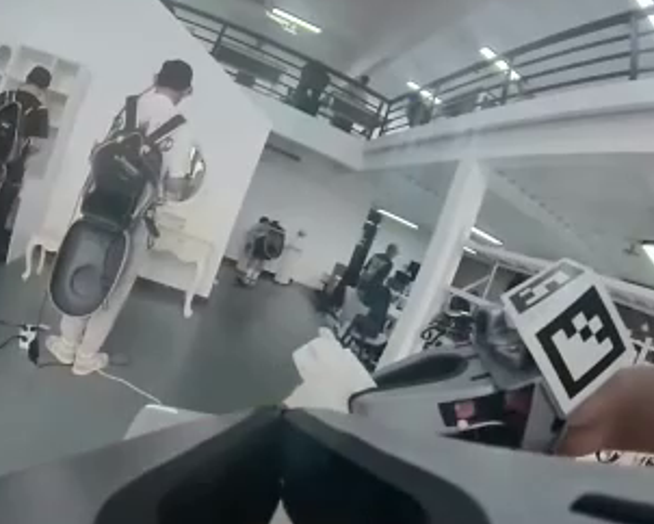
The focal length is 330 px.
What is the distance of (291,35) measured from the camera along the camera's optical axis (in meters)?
6.97

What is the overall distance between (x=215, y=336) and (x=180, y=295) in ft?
2.87

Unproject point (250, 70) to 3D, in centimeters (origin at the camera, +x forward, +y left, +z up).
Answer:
(458.8, 114.2, 302.4)

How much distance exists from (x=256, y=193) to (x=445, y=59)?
16.018ft

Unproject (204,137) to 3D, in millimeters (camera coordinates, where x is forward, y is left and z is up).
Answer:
(3037, 1219, 1274)

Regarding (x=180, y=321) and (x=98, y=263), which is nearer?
(x=98, y=263)

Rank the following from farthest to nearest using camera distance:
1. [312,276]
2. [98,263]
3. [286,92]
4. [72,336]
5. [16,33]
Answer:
[312,276]
[286,92]
[16,33]
[72,336]
[98,263]

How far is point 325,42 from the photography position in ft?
22.49

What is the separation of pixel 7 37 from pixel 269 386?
13.738ft

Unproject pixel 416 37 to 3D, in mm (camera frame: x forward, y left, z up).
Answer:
(5795, -1911, 4459)

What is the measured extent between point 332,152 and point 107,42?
344.7cm

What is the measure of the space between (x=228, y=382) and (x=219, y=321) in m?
1.10

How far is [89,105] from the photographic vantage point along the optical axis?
8.127ft

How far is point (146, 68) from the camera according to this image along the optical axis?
262.3 cm

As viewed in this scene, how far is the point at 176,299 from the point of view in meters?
3.27

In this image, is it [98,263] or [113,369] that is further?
[113,369]

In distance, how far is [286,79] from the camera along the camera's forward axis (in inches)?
191.81

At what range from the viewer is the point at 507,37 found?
16.111ft

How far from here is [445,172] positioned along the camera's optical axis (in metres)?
3.96

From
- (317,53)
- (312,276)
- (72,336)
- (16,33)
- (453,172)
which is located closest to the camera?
(72,336)

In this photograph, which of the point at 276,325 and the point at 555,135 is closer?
the point at 555,135

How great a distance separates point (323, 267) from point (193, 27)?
4.74m

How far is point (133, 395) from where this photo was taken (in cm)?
161.4
